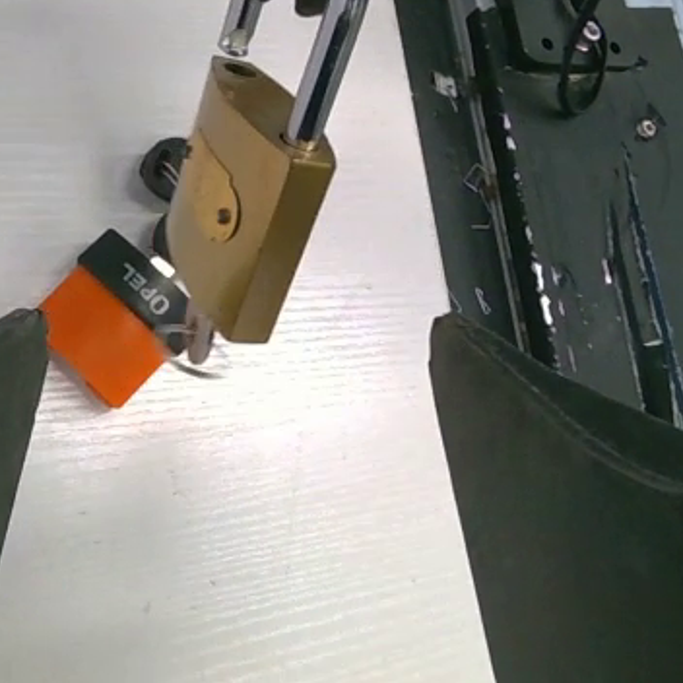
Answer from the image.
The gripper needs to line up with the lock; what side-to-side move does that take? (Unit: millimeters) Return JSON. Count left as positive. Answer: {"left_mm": -5}
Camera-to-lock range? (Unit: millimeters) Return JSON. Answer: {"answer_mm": 131}
